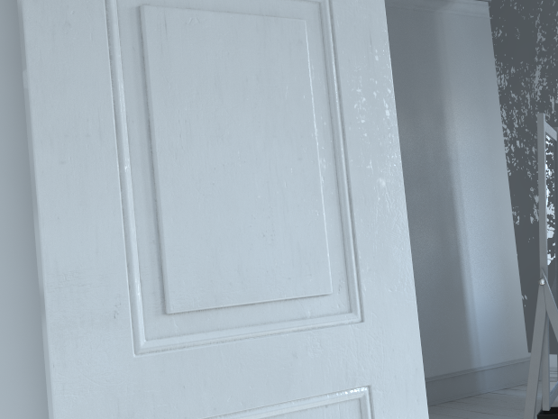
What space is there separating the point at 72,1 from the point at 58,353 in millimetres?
527

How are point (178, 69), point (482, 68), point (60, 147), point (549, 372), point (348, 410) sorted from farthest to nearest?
point (482, 68), point (549, 372), point (348, 410), point (178, 69), point (60, 147)

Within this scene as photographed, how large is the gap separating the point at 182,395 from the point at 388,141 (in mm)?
597

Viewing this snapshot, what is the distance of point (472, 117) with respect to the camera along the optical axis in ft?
18.9

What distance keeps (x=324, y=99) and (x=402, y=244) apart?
1.00ft

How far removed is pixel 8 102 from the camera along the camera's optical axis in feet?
4.10

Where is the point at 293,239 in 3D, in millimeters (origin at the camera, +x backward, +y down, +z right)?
(-1372, 51, 25)

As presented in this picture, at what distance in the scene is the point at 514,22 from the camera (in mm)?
5303

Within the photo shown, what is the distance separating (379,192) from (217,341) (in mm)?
413

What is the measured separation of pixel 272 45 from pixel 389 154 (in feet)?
0.98

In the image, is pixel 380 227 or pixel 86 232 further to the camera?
pixel 380 227

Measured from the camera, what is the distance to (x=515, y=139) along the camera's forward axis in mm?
5342

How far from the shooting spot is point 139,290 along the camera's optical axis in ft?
4.07

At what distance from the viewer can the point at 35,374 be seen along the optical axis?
1223mm

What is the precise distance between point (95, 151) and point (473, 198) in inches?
187

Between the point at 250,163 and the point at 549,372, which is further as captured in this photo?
the point at 549,372

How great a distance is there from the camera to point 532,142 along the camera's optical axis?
521cm

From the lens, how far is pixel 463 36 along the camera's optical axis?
19.0ft

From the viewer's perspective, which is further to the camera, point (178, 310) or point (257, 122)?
point (257, 122)

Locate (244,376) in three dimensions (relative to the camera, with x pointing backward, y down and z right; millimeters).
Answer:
(-1301, 270, -55)

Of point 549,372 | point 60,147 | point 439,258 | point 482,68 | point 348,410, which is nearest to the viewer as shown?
point 60,147

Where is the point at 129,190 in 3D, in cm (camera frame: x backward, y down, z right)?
(-125, -3, -23)

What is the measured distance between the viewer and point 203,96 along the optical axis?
4.34ft
